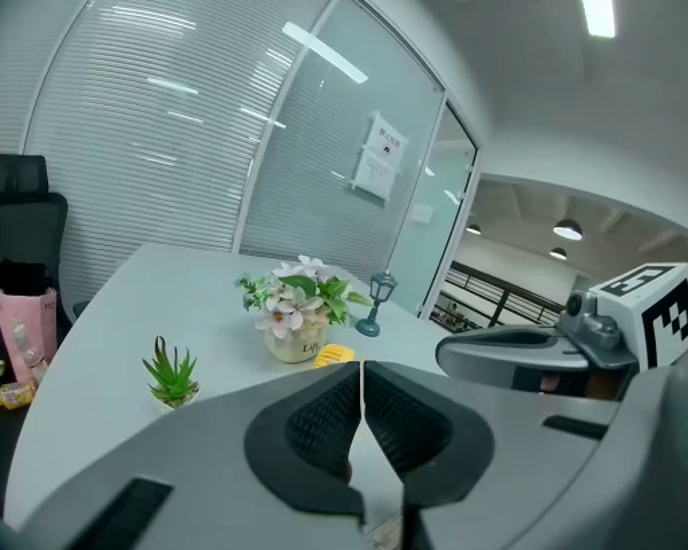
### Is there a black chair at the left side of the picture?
Yes, a black chair is partly visible at the left side.

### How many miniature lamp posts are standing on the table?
There is one miniature lamp post on the table.

### Work out which of point <418, 287> and point <355, 218> is closer to the camera.
Point <355, 218>.

### What's the range from the camera to the spot @ <333, 356>? (Unit: mm)
216 mm.

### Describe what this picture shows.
A gripper is held over a pale table with a pot of pink and white flowers, a small spiky green plant, a little lantern-style lamp and a yellow object, in an office with glass partitions and blinds.

